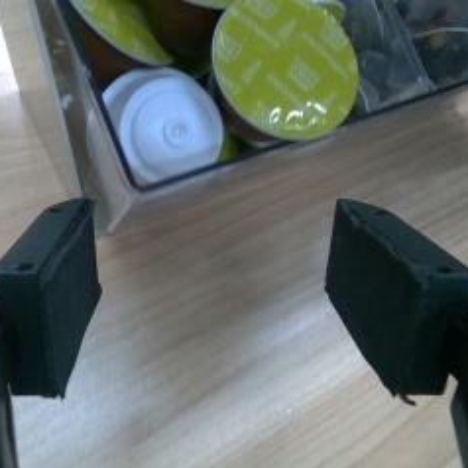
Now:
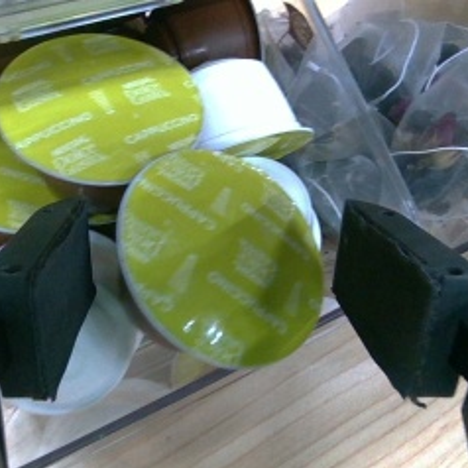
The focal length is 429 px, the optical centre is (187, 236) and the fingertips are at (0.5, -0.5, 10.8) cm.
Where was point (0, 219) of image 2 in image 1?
[129, 47]
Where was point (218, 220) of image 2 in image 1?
[282, 42]
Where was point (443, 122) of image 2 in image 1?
[437, 15]
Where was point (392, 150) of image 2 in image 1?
[408, 33]
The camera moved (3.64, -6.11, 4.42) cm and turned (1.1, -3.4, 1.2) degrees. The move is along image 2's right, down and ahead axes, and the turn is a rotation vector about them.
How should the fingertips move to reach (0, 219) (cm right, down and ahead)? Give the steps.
Match in image 1: (129, 47)
Lens distortion: small
With the camera's turn undone = (129, 47) rotated by (-1.1, 3.4, -1.2) degrees = (151, 59)
Disparity in y = 59 − 219 = -160 px
Pixels from centre = 59 − 236 = -177 px
Depth = (focal length × move down − pixels from centre × move ahead) / disparity = (429 × (-6.11) − (-177) × 4.42) / (-160) = (-2621.19 − (-782.34)) / (-160) = -1838.85 / (-160) = 11.5 cm
Right of the camera = (x − centre x) × depth / focal length = (0 − 187) × 11.5 / 429 = -5.0 cm
Down from the camera = (y − centre y) × depth / focal length = (219 − 236) × 11.5 / 429 = -0.5 cm
Offset = (right, down, depth) − fingertips = (-5.0, -0.5, 11.5) − (0.5, -0.5, 10.8) = (-5.5, 0.0, 0.7) cm
Between the fingers? no
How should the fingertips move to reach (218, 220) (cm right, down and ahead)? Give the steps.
Match in image 1: (282, 42)
Lens distortion: small
With the camera's turn undone = (282, 42) rotated by (-1.1, 3.4, -1.2) degrees = (304, 47)
Disparity in y = 47 − 220 = -173 px
Pixels from centre = 47 − 236 = -189 px
Depth = (focal length × move down − pixels from centre × move ahead) / disparity = (429 × (-6.11) − (-189) × 4.42) / (-173) = (-2621.19 − (-835.38)) / (-173) = -1785.81 / (-173) = 10.3 cm
Right of the camera = (x − centre x) × depth / focal length = (218 − 187) × 10.3 / 429 = 0.7 cm
Down from the camera = (y − centre y) × depth / focal length = (220 − 236) × 10.3 / 429 = -0.4 cm
Offset = (right, down, depth) − fingertips = (0.7, -0.4, 10.3) − (0.5, -0.5, 10.8) = (0.2, 0.1, -0.5) cm
Between the fingers? yes
